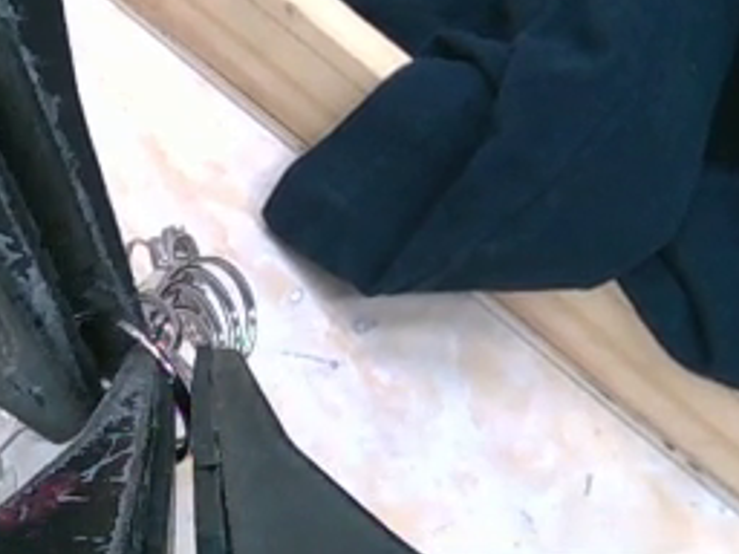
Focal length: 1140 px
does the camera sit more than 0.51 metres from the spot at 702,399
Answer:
No.
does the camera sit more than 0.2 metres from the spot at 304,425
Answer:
Yes.
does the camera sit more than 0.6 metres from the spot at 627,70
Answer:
No.
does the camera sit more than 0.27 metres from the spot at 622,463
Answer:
Yes.
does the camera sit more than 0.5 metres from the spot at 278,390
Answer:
No.
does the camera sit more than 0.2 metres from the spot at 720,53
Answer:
Yes.
